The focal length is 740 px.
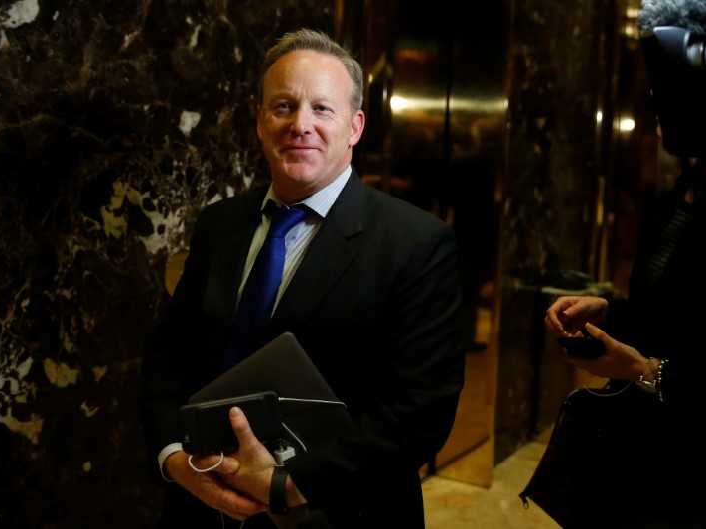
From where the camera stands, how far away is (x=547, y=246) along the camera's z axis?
415 centimetres

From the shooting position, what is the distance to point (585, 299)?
184 centimetres

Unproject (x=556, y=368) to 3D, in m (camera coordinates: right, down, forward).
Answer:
(1.20, 0.62, 4.39)

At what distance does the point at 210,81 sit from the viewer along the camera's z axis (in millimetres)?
2313

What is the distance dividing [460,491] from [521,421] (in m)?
0.76

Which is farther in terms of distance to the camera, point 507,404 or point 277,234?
point 507,404

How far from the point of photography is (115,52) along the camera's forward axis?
2039mm

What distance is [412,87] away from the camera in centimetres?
322

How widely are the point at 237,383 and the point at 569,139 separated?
3344mm

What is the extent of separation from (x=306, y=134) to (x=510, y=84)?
232 centimetres

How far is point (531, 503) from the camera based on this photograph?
3.35 metres

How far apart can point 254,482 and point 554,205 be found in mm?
3230

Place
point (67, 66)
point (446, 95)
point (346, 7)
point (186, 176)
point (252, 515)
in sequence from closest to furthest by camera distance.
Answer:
point (252, 515) → point (67, 66) → point (186, 176) → point (346, 7) → point (446, 95)

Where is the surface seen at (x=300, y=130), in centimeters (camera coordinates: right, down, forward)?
(-11, -27, 148)

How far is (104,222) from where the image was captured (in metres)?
2.07

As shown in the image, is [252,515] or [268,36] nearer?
[252,515]

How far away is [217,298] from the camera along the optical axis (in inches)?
60.7

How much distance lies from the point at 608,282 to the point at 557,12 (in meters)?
1.55

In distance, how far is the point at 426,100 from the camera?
131 inches

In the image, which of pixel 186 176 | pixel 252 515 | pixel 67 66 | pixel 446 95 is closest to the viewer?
pixel 252 515

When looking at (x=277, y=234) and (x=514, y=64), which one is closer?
(x=277, y=234)

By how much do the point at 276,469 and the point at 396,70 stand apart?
2.15 meters

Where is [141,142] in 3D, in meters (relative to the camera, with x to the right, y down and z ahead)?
(-0.62, -0.36, 2.14)
